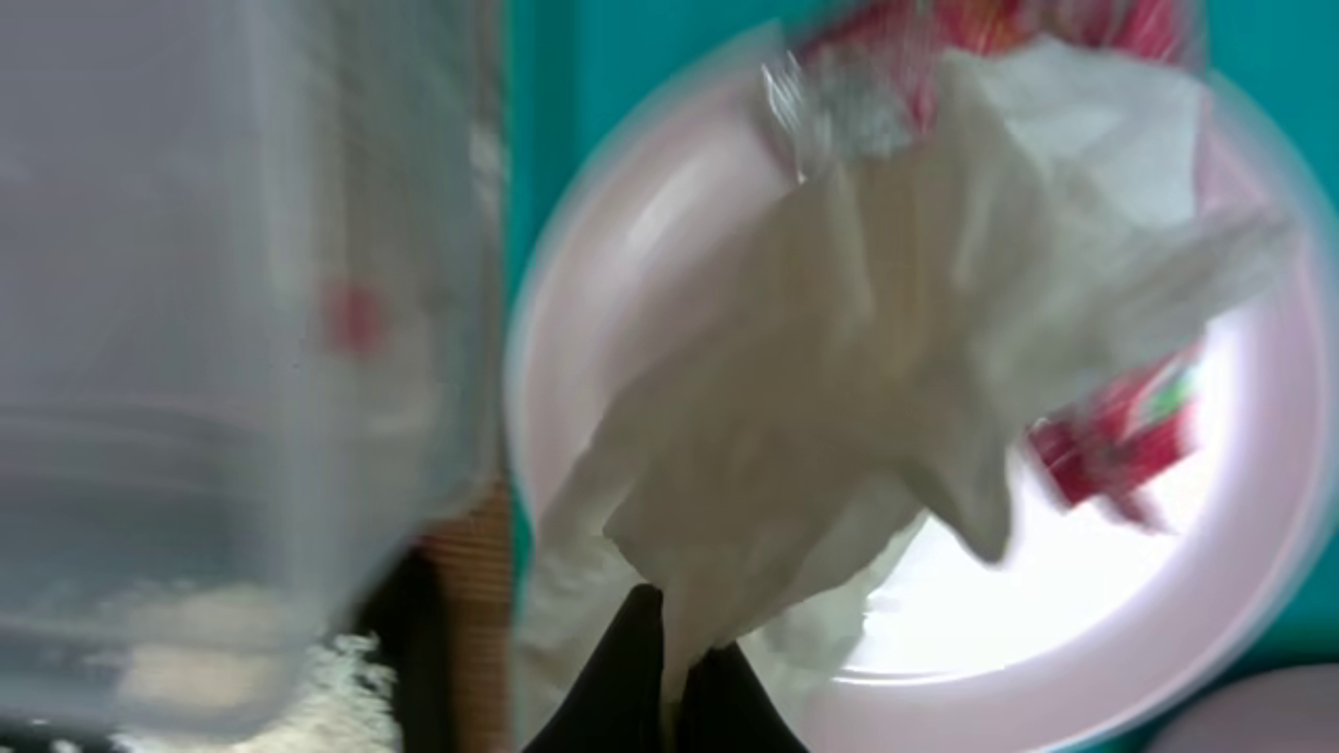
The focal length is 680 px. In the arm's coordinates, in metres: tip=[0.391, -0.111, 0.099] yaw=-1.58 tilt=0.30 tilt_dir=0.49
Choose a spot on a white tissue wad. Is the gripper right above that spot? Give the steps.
White tissue wad: pixel (996, 264)
Spot straight below the gripper: (718, 433)
Error right in the image ≈ 0.063 m
Error up in the image ≈ 0.049 m
Image right, in the arm's axes = (cos(yaw), sin(yaw)) = (cos(-1.58), sin(-1.58)) = (-0.009, -1.000)
Image up, in the arm's axes = (-sin(yaw), cos(yaw)) = (1.000, -0.009)
Move = error right * image right + error up * image up = 0.063 * (-0.009, -1.000) + 0.049 * (1.000, -0.009) = (0.048, -0.063) m
Target = tip + move = (0.391, -0.111) + (0.048, -0.063) = (0.439, -0.174) m
Length of the move = sqrt(0.048^2 + (-0.063)^2) = 0.079 m
Lined up (within 0.02 m)? 0.079 >= 0.02, so no
